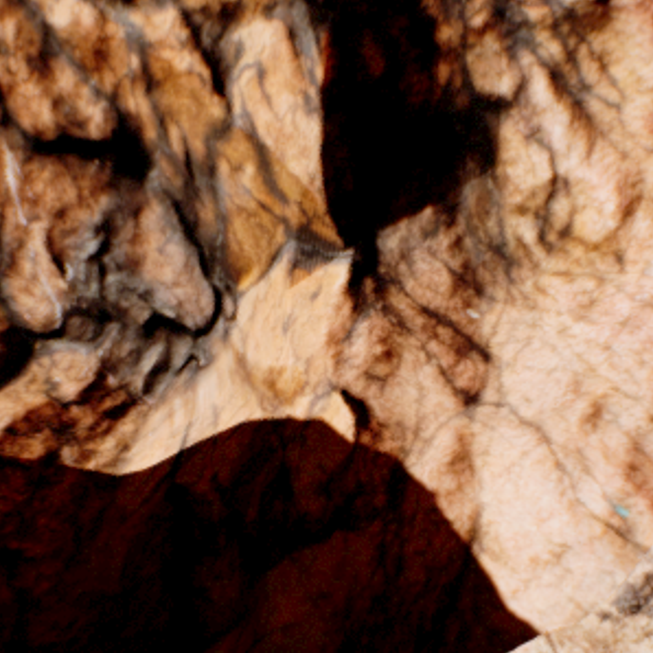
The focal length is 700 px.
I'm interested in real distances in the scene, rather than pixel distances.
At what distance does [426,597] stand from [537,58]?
8.25 meters

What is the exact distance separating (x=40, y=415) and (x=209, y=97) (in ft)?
21.3

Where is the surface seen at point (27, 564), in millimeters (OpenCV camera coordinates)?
(-4822, 3884, 11135)

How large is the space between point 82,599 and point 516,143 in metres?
10.1

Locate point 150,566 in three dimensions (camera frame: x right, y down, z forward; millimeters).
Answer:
(-2789, 3834, 10797)

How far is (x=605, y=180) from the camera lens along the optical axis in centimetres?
1082

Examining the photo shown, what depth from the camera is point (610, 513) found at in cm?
788

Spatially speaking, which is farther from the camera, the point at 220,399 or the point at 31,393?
the point at 31,393

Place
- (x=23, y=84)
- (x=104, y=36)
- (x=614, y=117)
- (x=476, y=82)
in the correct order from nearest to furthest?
(x=614, y=117), (x=476, y=82), (x=104, y=36), (x=23, y=84)

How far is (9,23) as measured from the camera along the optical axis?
1353 cm

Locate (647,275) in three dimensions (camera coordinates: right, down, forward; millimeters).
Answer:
(4543, -671, 9916)

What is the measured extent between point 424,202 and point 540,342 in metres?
3.29

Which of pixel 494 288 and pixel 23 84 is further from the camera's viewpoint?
pixel 23 84

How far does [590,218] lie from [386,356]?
381cm

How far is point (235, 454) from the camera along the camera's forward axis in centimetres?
1105

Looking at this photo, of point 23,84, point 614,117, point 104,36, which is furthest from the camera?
point 23,84

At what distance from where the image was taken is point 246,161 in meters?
12.1

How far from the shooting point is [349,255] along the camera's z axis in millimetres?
11822

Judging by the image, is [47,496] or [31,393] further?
[31,393]

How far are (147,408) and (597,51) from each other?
1005 centimetres

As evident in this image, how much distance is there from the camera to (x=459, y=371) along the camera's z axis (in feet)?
34.6

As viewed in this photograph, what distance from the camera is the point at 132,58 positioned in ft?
41.8

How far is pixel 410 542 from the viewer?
8.32m
